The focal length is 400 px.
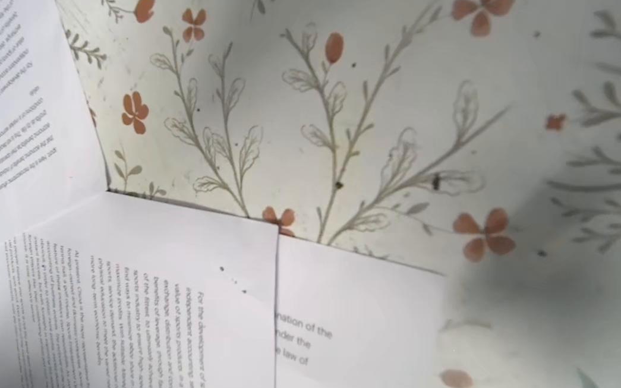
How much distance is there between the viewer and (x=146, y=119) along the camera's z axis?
0.161 metres

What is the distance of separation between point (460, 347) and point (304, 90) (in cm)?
8.6

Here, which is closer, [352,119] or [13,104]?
[352,119]

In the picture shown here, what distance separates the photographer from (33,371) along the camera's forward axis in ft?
0.782

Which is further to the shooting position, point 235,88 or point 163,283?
point 163,283

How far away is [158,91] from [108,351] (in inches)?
5.27

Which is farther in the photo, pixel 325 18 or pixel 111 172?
pixel 111 172

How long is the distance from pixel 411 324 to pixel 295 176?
56 mm

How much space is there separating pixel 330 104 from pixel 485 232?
55 mm

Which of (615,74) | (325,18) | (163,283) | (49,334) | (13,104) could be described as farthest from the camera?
(49,334)

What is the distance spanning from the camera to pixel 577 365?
0.115 meters

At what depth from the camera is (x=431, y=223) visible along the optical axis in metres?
0.123

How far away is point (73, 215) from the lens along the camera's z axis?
19.1 centimetres

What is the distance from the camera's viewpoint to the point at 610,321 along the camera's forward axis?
0.111m

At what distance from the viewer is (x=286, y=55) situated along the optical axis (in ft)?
0.430

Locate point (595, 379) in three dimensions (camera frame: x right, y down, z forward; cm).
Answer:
(6.9, 4.3, 11.4)

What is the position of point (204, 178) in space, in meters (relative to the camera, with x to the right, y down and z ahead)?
(-0.043, -0.006, 0.153)

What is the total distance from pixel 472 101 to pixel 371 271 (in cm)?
5.4

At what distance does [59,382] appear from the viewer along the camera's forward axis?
0.227 metres

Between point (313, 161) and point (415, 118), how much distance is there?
3.3cm

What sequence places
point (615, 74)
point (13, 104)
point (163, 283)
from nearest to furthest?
1. point (615, 74)
2. point (163, 283)
3. point (13, 104)

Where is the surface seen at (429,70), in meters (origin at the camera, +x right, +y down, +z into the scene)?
(0.031, -0.032, 0.116)

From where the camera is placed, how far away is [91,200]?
183 millimetres
